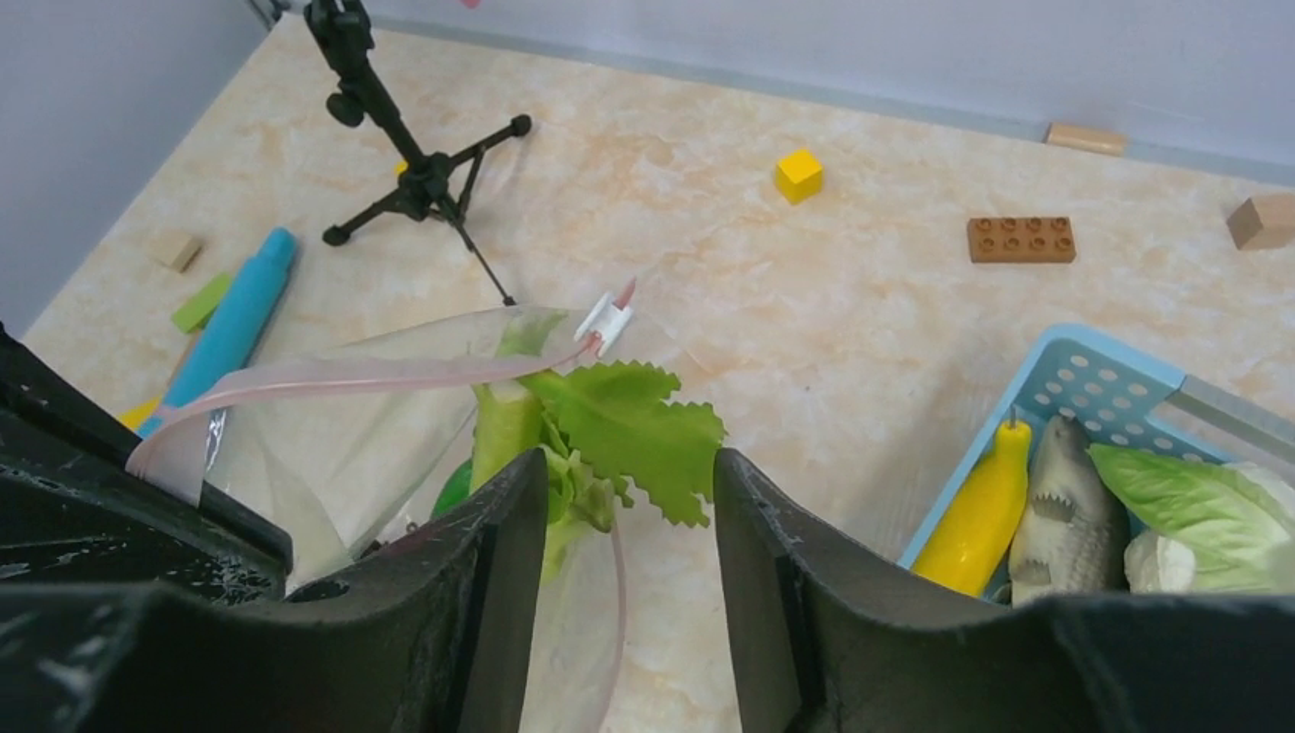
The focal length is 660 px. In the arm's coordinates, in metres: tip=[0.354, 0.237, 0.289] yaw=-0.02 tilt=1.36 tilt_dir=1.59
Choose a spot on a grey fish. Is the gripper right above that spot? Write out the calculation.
Grey fish: at (1072, 530)
Where the gripper would land: (635, 472)
Gap right in the image ~ 0.194 m
Gap up in the image ~ 0.035 m (measured in the arm's xy plane; from this camera angle, the point appears below the landing spot)
Image right, in the arm's axes = (cos(yaw), sin(yaw)) = (cos(-0.02), sin(-0.02)) = (1.000, -0.020)
Image up, in the arm's axes = (-sin(yaw), cos(yaw)) = (0.020, 1.000)
Move = gap right * image right + gap up * image up = 0.194 * (1.000, -0.020) + 0.035 * (0.020, 1.000) = (0.195, 0.031) m
Target = tip + move = (0.354, 0.237) + (0.195, 0.031) = (0.549, 0.268) m
Distance to move = sqrt(0.195**2 + 0.031**2) = 0.197 m
Lined up (within 0.02 m)? 0.197 >= 0.02, so no
